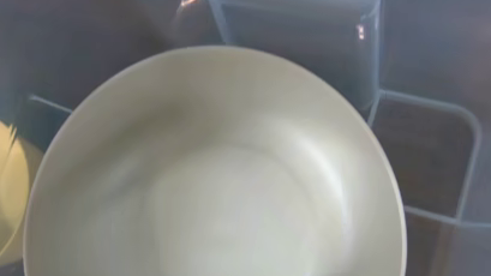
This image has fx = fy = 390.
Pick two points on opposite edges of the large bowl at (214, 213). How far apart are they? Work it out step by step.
Physical size ≈ 20.4 cm
Edges: (27, 222), (403, 222)
Size in pixels = 403 − 27 = 376 px
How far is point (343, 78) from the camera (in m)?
0.26
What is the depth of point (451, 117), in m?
0.26
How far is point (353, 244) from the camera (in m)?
0.21
